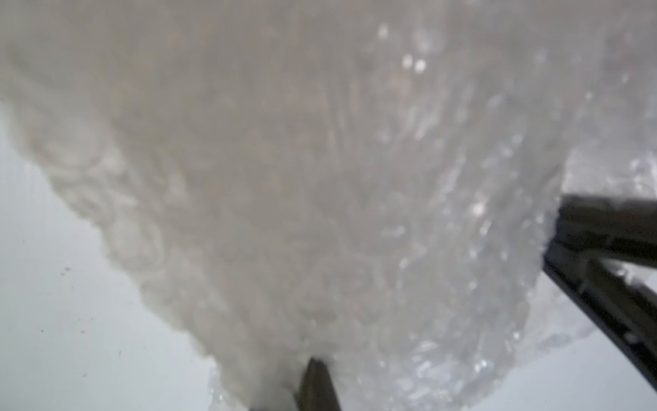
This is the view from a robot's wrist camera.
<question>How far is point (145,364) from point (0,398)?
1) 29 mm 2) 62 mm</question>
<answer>2</answer>
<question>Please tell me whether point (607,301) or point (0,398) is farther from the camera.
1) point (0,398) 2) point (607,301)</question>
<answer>1</answer>
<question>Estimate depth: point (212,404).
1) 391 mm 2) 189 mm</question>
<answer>2</answer>
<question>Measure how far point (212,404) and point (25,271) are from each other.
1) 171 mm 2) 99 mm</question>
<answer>2</answer>
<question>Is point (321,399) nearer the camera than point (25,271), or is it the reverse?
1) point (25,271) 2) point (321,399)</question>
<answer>2</answer>
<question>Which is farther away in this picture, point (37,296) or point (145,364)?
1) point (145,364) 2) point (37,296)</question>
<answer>1</answer>
